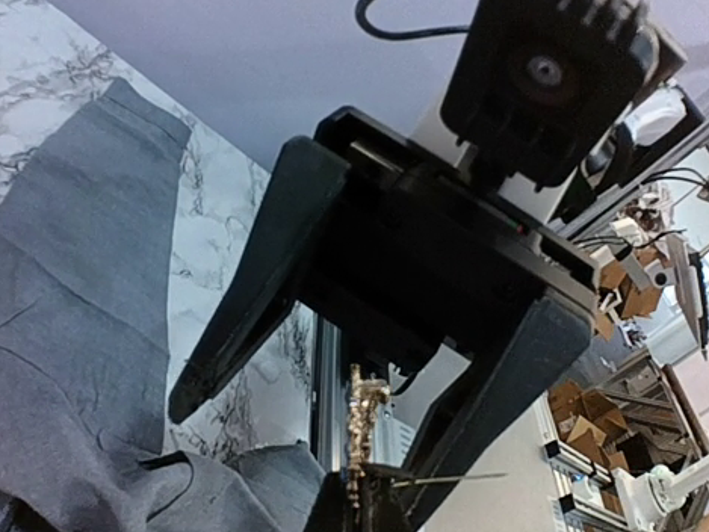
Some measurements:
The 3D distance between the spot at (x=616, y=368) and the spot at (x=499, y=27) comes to 427.6 cm.
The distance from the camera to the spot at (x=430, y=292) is 16.7 cm.
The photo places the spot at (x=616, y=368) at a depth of 373.3 cm.
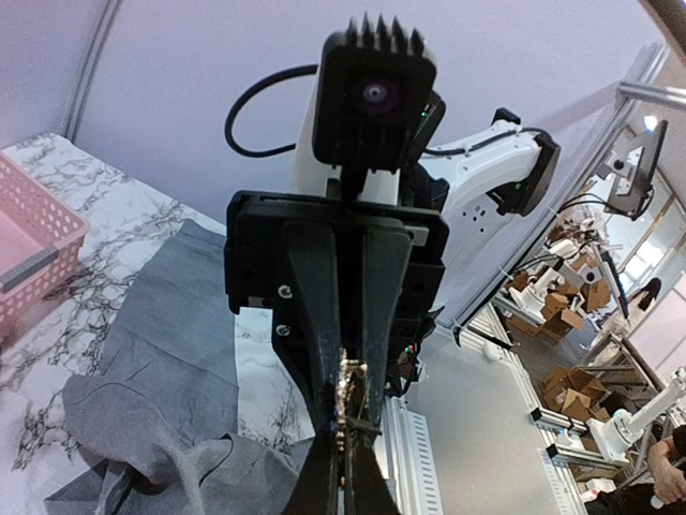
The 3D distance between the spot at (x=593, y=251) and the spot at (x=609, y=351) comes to 295.4 cm.
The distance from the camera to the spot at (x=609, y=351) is 267.1 cm.
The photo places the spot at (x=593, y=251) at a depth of 65.7 cm.
